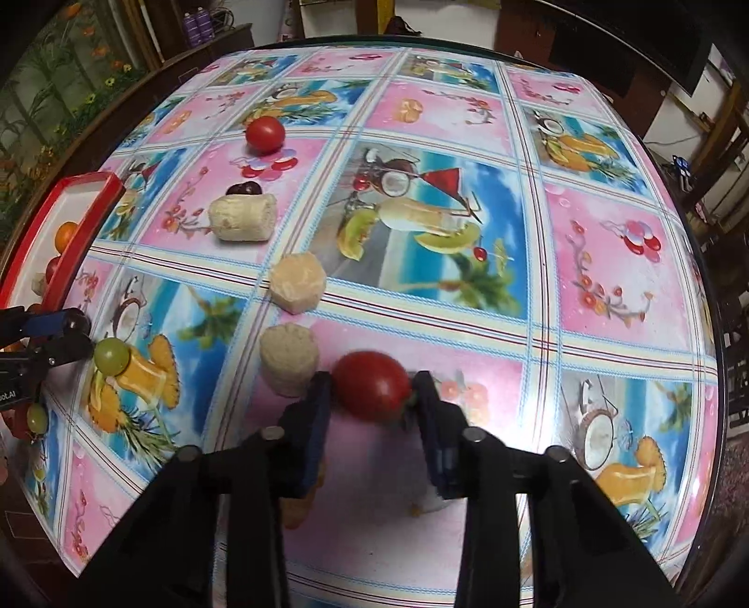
gripper opening for the red tomato near x=372, y=386 - 31mm.
estimated depth of the pale banana chunk near x=288, y=359 - 109mm.
